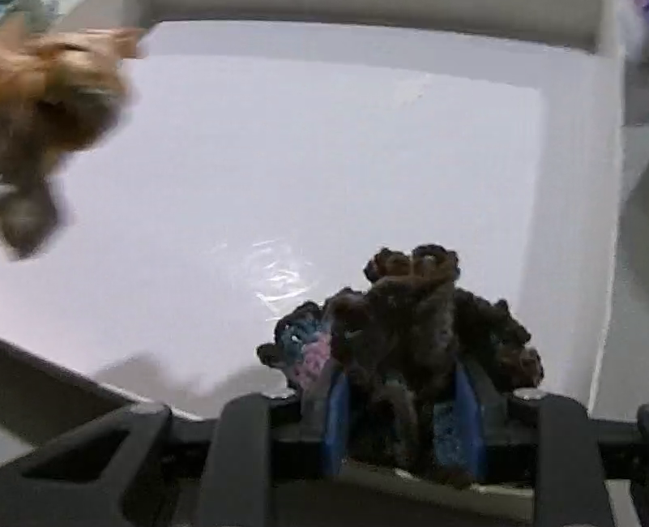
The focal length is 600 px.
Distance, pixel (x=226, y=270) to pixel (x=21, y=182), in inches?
Somewhere around 4.5 in.
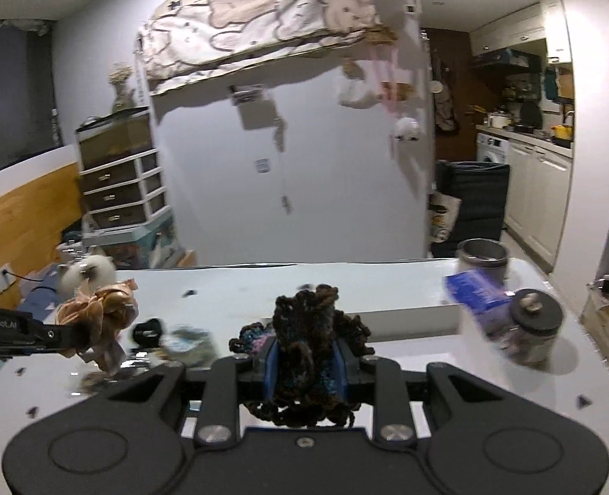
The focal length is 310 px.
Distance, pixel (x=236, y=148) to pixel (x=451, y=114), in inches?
Somewhere around 104.1 in.
